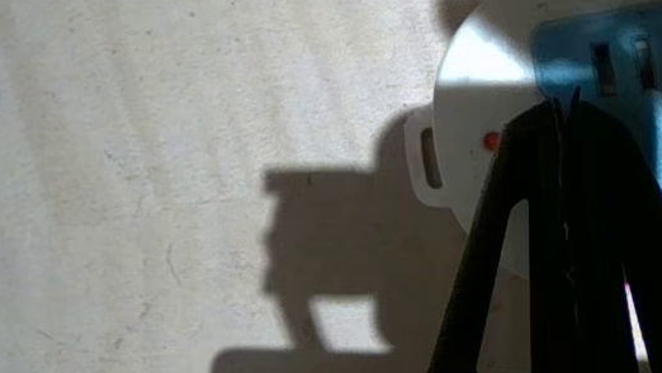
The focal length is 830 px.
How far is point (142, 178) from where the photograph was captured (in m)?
0.174

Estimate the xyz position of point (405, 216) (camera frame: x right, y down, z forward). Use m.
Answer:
(0.015, 0.006, 0.163)

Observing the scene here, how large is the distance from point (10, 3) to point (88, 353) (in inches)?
2.84

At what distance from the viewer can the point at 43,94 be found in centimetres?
17.8

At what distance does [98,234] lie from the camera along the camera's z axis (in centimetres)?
17.5

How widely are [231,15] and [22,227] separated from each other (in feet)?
0.193

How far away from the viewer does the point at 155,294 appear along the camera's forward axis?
0.172m

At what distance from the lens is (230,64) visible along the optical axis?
171 millimetres

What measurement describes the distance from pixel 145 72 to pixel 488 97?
3.06 inches

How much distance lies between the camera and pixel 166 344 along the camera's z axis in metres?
0.171

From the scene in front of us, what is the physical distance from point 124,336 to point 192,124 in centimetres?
4.3

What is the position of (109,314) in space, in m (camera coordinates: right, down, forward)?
(-0.042, 0.025, 0.174)

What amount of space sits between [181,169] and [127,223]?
1.5 cm

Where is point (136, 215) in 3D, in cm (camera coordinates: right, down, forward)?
(-3.7, 0.6, 17.3)

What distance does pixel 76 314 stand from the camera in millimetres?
175

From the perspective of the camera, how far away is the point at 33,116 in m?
0.179

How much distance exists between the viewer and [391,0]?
0.165 m
